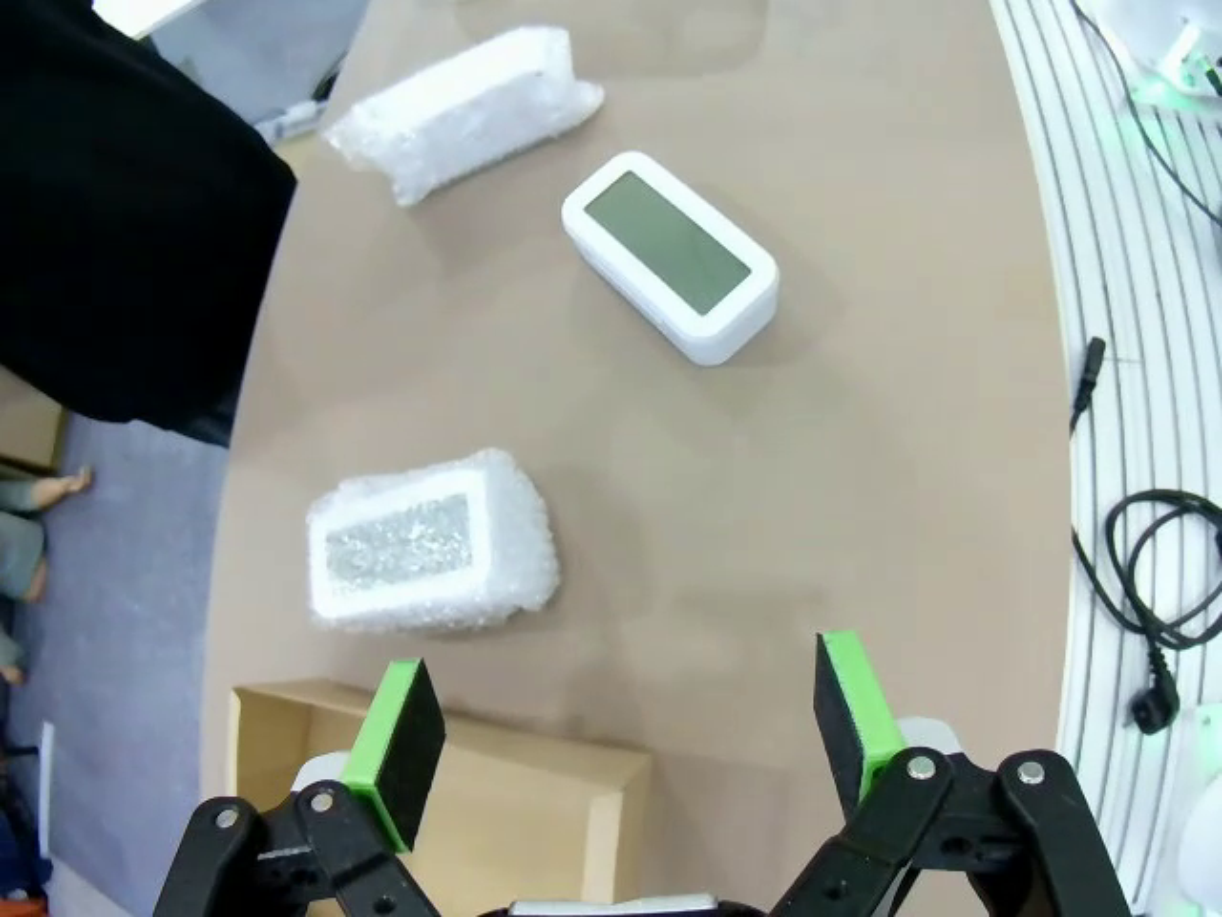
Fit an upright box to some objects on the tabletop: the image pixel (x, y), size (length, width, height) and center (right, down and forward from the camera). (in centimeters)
bubble-wrapped white device: [468, 541]; [15.3, 9.1, 7.3]; [-10.5, 5.5, 39.8] cm
white digital clock: [697, 277]; [14.1, 7.6, 4.6]; [3.7, -12.0, 41.4] cm
bubble-wrapped white device: [461, 115]; [18.0, 6.1, 8.4]; [-10.1, -24.4, 45.7] cm

